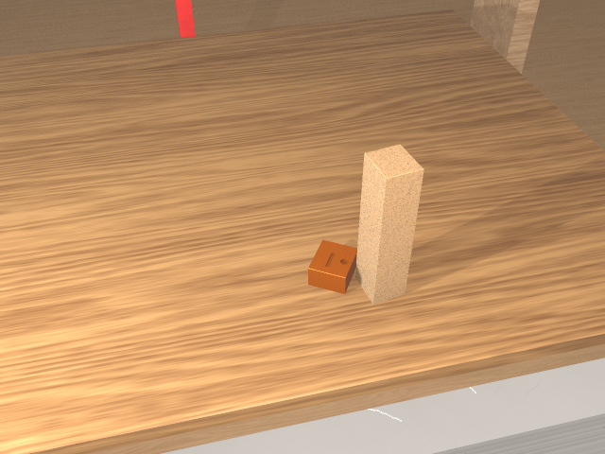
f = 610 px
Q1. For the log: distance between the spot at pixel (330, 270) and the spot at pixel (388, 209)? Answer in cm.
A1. 16.0 cm

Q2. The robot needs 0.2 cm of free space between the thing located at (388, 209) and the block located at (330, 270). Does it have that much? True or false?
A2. True

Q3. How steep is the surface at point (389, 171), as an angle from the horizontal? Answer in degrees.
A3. 1 deg

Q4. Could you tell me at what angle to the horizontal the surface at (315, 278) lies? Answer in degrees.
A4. 90 deg

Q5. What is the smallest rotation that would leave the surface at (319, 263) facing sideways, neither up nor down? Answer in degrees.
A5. 90 deg

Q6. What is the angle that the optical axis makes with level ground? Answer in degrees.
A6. 41 deg

